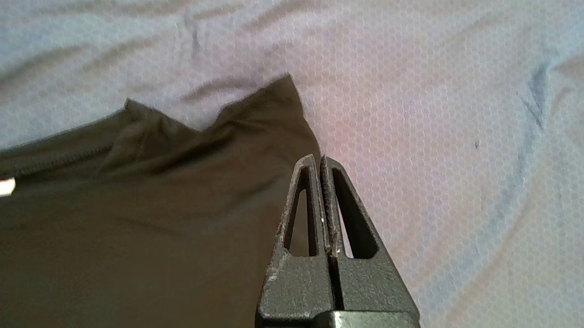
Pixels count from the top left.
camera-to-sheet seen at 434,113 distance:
296mm
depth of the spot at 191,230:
251mm
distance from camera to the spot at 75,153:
254mm
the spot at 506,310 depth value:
277mm
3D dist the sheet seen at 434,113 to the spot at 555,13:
191mm
